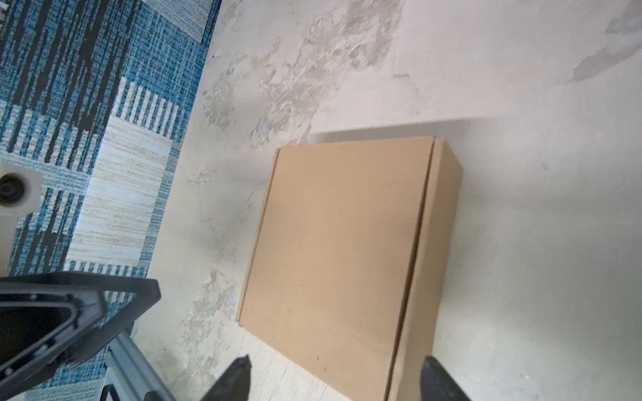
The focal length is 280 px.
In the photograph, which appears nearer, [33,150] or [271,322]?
[271,322]

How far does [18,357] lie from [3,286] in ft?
0.115

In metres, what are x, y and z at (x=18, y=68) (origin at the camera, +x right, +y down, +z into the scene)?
(-0.455, -0.184, 0.458)

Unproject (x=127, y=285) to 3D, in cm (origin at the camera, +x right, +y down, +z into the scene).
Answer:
(-14.1, 5.9, 21.1)

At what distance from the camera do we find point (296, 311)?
0.661 feet

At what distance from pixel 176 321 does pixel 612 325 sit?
46.7 cm

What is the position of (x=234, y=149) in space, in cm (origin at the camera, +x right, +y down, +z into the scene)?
(-12.4, -6.8, 41.7)

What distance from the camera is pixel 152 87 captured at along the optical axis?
58.5 cm

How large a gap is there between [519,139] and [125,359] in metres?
0.641

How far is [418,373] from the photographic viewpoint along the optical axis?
0.165 metres

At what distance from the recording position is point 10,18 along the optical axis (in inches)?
17.71

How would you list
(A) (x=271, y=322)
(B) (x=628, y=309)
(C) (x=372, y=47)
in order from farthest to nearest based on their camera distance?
(C) (x=372, y=47) > (A) (x=271, y=322) > (B) (x=628, y=309)

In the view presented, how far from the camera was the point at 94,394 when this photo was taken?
1.791 feet

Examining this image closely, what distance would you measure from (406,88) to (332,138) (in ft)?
0.273

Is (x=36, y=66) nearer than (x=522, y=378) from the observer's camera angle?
No

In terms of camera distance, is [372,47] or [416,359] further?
[372,47]

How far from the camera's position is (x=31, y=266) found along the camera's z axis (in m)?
0.480

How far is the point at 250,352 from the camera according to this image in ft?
0.975

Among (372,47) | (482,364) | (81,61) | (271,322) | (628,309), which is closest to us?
(628,309)

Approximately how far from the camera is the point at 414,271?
0.509ft

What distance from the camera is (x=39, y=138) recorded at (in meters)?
0.477

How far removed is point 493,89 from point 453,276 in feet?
0.418

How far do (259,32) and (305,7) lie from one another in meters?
0.102
